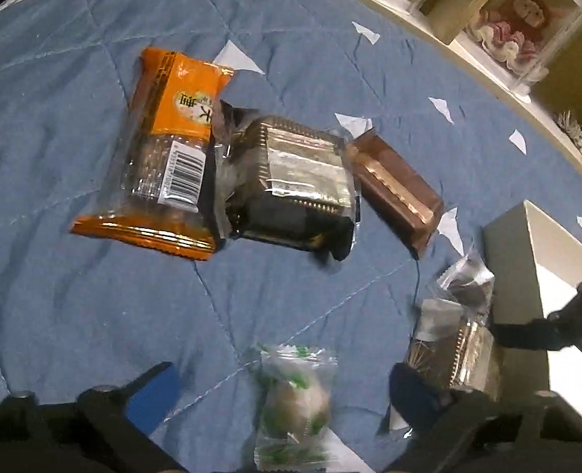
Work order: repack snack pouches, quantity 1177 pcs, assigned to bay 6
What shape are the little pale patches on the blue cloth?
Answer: Roughly triangular
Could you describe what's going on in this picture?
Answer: Several packaged items, most of them looking like wrapped snacks, are spread out on a blue quilted cloth with small pale triangles on it. Dark gripper parts reach in from the bottom and right edges, and part of a white box-like object sits at the right.
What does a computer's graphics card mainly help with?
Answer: Rendering images and video
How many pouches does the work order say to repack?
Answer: 1177 pcs
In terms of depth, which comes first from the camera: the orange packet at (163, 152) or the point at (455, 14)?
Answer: The nearer one is the orange packet.
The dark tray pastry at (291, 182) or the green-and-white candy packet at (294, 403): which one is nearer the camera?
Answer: The green-and-white candy packet is nearer the lens.
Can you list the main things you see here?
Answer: An orange and brown packet, some dark brown wrapped items, a small clear bag with something greenish inside, a white box-like object, a blue quilted cloth and dark gripper parts.
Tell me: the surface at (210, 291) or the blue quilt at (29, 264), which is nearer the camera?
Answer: The blue quilt at (29, 264) sits closer.
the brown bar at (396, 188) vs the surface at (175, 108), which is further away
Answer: The brown bar at (396, 188) is further away.
